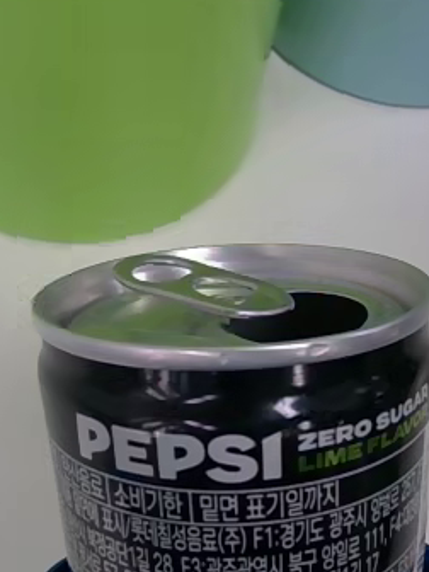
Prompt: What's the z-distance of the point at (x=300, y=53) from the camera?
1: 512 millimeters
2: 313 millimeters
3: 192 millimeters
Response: 2: 313 millimeters

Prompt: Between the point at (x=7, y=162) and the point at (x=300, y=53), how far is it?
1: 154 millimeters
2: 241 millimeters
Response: 1: 154 millimeters

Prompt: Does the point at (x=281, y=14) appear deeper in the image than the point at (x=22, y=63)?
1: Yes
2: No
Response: 1: Yes

